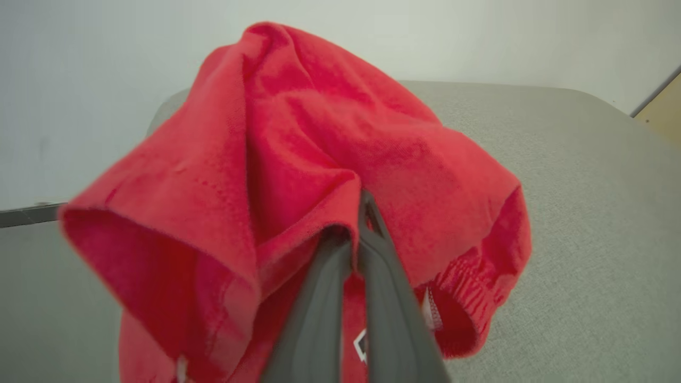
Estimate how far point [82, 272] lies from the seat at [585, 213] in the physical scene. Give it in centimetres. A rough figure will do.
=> 71 centimetres
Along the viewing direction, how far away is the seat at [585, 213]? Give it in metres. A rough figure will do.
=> 0.26 metres
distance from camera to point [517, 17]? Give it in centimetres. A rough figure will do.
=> 44 centimetres
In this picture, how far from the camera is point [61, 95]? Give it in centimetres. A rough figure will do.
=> 35 centimetres
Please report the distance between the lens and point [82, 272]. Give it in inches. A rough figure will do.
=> 16 inches
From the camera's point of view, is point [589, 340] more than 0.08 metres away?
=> yes
